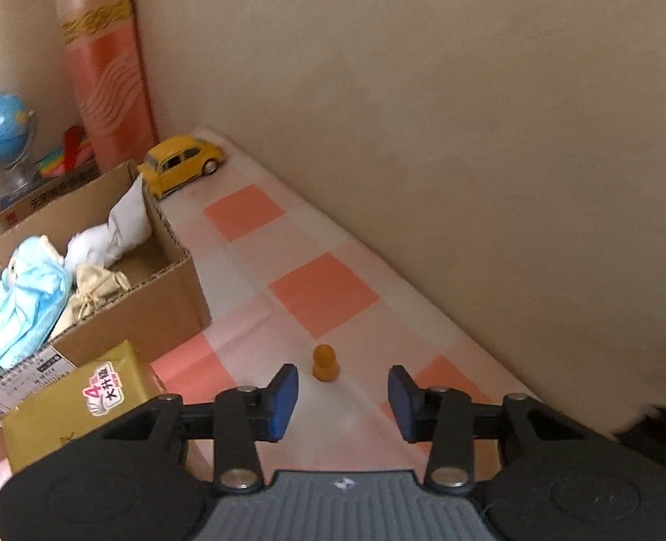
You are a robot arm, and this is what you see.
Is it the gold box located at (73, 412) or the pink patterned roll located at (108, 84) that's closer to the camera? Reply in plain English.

The gold box sits closer.

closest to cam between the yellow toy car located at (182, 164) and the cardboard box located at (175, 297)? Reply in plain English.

the cardboard box

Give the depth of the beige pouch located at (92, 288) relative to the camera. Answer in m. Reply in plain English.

0.189 m, roughly.

